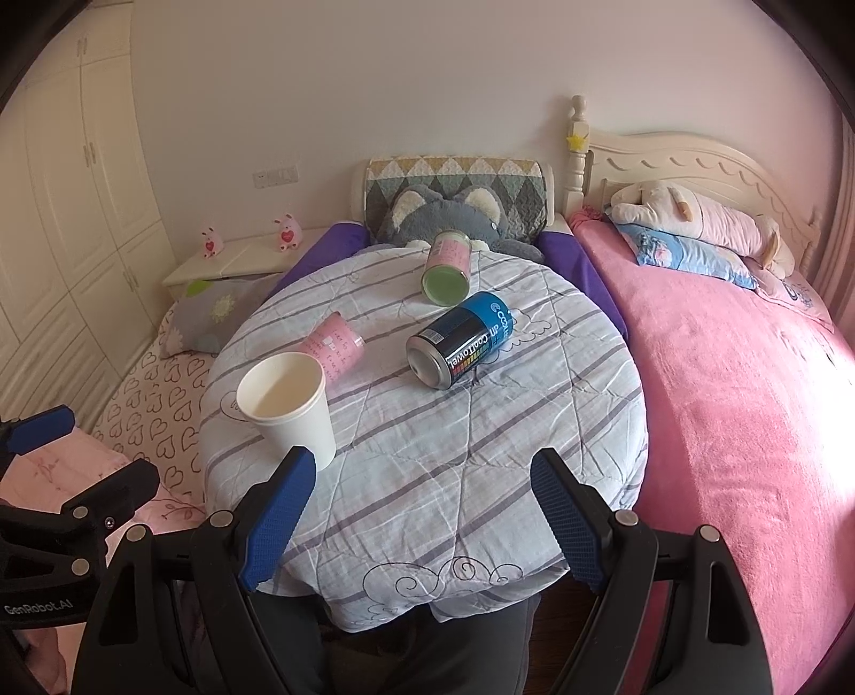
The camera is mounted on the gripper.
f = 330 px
Before I do anything, I need to know how wide the dark-blue can seen at <460, 342> is.
[A] 35 mm
[B] 62 mm
[B] 62 mm
distance from camera to the round table seen at <481, 481>?
[A] 257 mm
[B] 481 mm
[A] 257 mm
Measure the straight-line distance from the green-lidded pink can seen at <448, 264> to the toppled pink cup seen at <334, 342>.
[A] 93 mm
[B] 185 mm
[B] 185 mm
how far apart the round table seen at <481, 481> and the dark-blue can seen at <460, 342>
[A] 130 mm
[B] 191 mm
[A] 130 mm
